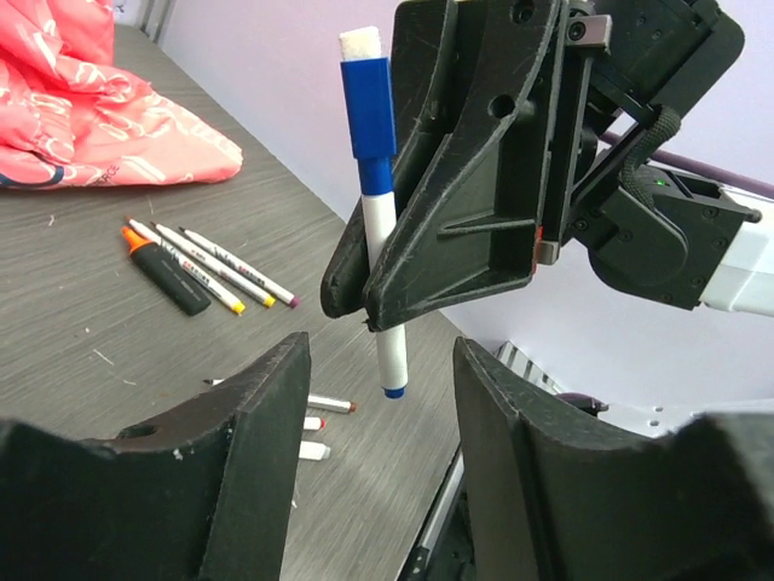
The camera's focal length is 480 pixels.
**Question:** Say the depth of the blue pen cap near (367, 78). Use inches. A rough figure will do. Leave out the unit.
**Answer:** 4

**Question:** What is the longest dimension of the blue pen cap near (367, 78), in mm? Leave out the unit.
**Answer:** 23

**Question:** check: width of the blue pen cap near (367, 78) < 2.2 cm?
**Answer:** Yes

